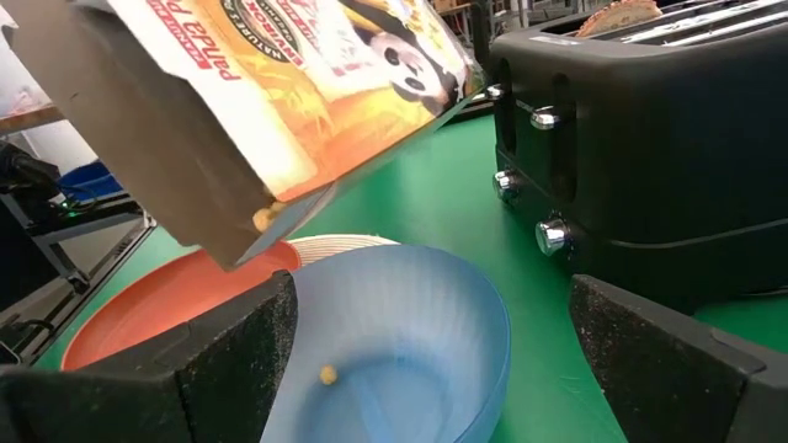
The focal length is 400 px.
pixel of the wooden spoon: not in view
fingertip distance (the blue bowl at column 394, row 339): 0.18 m
